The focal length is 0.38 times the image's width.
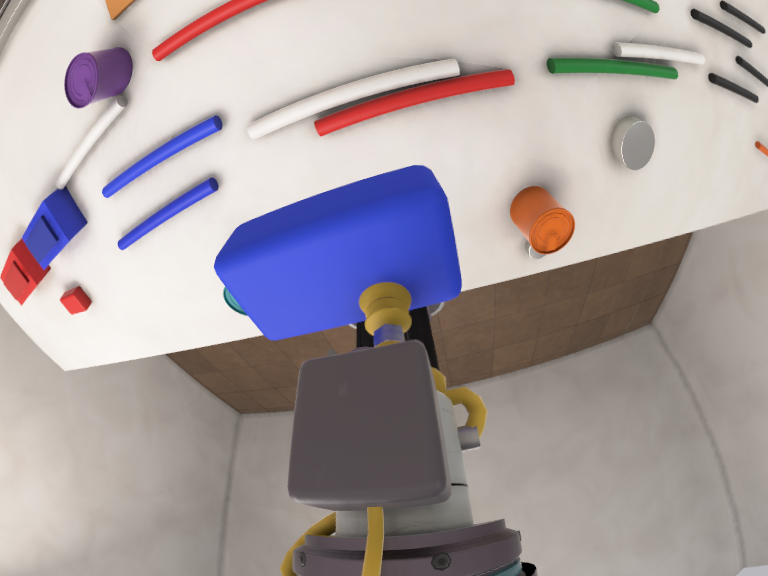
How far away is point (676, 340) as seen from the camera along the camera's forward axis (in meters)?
1.701

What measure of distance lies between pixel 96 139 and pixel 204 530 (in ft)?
9.462

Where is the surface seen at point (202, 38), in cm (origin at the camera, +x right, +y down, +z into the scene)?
(-17.9, -24.6, 17.4)

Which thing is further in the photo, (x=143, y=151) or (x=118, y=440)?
(x=118, y=440)

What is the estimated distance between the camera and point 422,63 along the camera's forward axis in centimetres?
22.0

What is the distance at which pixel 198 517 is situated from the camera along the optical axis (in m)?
1.581

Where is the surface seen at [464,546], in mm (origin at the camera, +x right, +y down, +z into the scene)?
(16, 53, 42)

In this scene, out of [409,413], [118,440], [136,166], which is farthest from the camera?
[118,440]

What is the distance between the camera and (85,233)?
0.970ft

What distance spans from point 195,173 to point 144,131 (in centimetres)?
9.1

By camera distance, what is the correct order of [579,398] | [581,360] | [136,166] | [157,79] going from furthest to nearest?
1. [581,360]
2. [579,398]
3. [136,166]
4. [157,79]

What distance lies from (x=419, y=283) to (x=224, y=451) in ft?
10.108

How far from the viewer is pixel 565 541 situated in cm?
119.5

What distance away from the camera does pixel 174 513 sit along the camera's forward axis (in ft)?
4.537

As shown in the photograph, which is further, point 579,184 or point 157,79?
point 579,184

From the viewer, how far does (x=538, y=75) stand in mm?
220

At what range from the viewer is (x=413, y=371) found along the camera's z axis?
0.060 meters

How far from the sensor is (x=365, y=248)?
11.4 centimetres

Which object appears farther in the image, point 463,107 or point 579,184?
point 579,184

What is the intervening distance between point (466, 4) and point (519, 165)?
189 mm

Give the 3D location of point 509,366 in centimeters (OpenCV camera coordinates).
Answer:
(105.0, 65.7, 224.5)

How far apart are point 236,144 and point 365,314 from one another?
259 millimetres

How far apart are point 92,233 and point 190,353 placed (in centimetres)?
203.8
